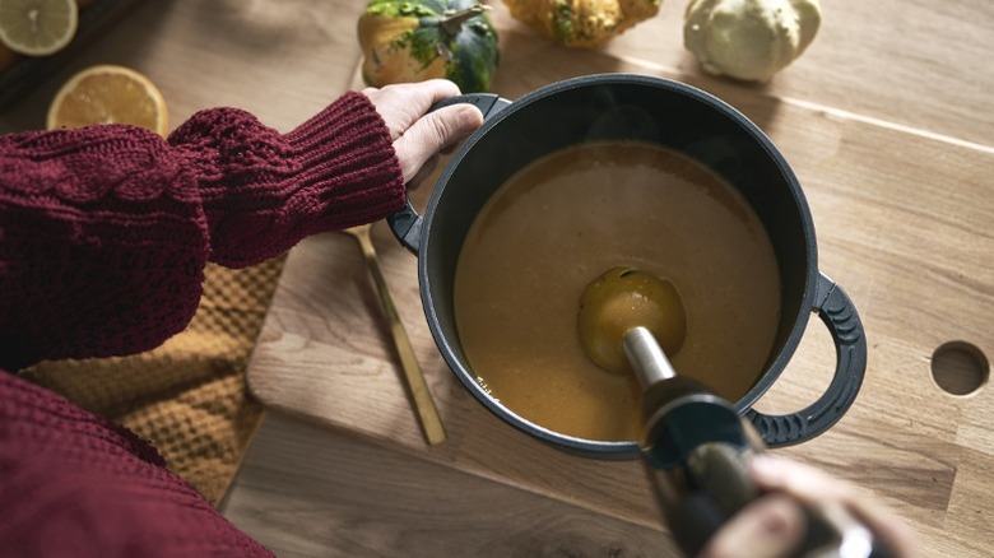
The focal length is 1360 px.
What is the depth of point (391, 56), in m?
0.971
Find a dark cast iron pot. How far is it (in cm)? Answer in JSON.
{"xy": [674, 131], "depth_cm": 90.4}
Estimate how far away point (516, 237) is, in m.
0.925
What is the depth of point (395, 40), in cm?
96.9
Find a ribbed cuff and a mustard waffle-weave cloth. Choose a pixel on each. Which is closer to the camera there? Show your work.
Ribbed cuff: at (348, 164), depth ≈ 88.7 cm
Mustard waffle-weave cloth: at (185, 382), depth ≈ 100.8 cm
Depths: 88.7 < 100.8
Answer: ribbed cuff
